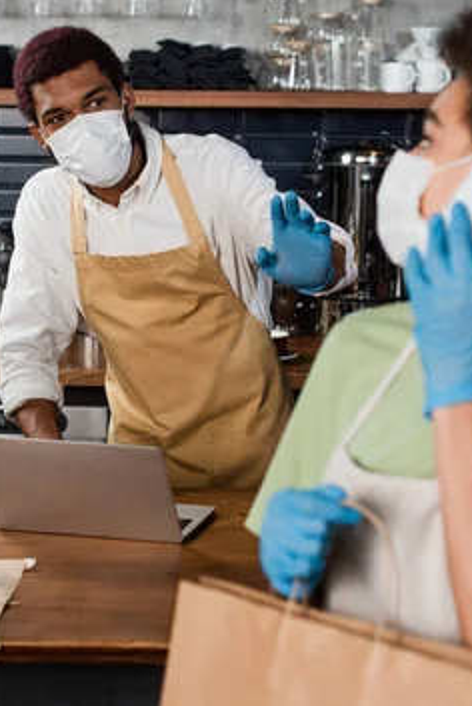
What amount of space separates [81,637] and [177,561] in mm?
362

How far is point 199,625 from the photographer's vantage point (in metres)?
1.47

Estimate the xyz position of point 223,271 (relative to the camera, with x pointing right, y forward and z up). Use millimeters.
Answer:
(-28, 3320, 174)

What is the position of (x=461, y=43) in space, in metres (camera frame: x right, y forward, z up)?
(0.22, 1.49, 0.30)

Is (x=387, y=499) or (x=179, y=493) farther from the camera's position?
(x=179, y=493)

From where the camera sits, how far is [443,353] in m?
1.44

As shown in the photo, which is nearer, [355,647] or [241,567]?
[355,647]

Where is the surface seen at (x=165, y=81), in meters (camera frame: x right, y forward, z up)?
(-0.24, 5.31, 0.93)

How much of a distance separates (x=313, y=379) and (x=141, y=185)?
5.43 ft

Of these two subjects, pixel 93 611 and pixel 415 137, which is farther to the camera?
pixel 415 137

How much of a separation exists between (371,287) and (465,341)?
368cm

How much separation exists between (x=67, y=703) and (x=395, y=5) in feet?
13.1

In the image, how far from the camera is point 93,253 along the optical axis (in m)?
3.29

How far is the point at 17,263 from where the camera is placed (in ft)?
10.8

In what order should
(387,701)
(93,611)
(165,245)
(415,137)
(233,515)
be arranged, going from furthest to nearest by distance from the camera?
(415,137)
(165,245)
(233,515)
(93,611)
(387,701)

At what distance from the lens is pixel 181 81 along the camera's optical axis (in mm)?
5318

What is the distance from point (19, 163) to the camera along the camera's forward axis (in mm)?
5670

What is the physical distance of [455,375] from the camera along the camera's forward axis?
1441mm

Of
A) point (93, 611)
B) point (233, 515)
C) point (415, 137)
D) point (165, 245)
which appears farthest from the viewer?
point (415, 137)

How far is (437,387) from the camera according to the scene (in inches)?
57.3

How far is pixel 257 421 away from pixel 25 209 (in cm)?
67

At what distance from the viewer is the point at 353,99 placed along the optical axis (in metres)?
5.29

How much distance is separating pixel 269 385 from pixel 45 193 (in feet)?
2.05
